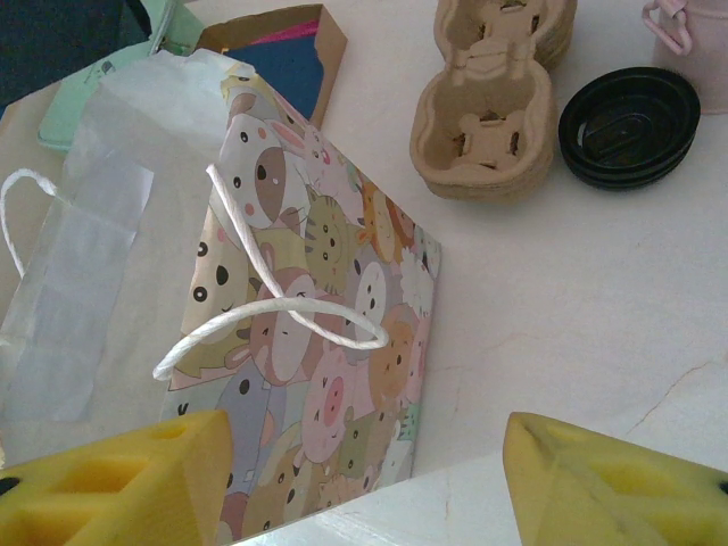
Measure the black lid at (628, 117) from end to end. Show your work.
Actual span ≈ 9.1 cm
Edges: (619, 71), (642, 186)
Apparent span = √((642 - 619)² + (186 - 71)²) = 117 px
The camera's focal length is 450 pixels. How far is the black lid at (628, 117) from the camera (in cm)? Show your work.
Depth = focal length · actual span / apparent span = 450 · 9.1 / 117 = 35.0 cm
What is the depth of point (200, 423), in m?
0.08
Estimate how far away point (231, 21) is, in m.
0.58
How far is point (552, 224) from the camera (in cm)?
37.3
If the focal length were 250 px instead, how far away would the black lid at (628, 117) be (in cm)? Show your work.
Depth = focal length · actual span / apparent span = 250 · 9.1 / 117 = 19.4 cm
